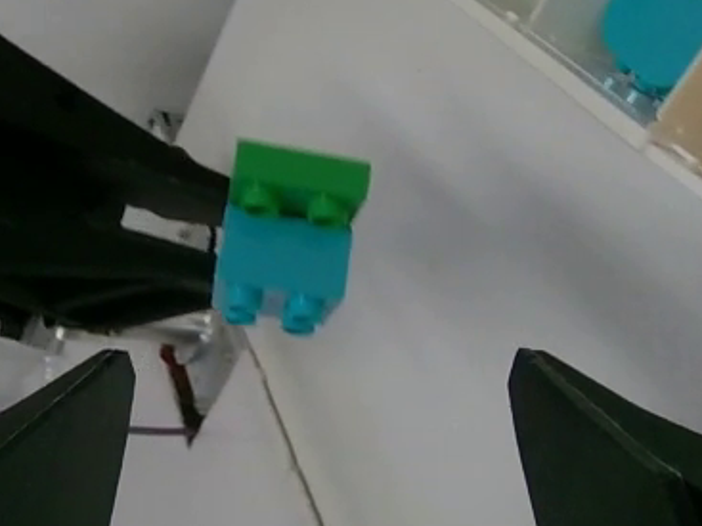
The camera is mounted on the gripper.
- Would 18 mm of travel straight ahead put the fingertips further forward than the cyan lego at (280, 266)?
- No.
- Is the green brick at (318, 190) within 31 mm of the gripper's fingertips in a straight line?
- No.
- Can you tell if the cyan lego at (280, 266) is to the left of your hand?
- Yes.
